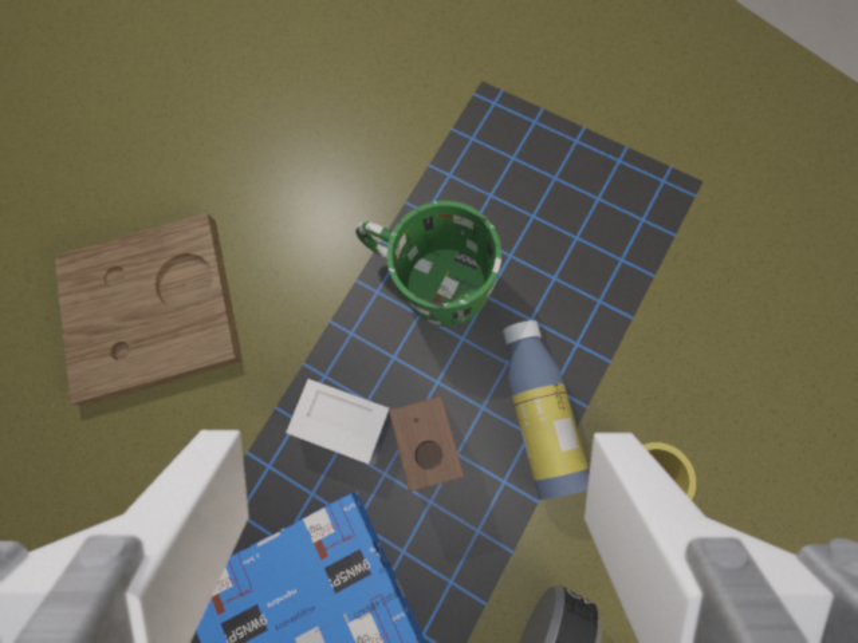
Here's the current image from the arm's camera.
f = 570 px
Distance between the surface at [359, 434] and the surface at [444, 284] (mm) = 155
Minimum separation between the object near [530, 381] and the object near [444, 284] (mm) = 26
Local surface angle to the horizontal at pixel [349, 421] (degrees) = 1
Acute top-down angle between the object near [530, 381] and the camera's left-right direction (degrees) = 77
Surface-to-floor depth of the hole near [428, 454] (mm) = 21
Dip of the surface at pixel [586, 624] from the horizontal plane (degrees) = 47
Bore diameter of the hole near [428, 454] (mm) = 21
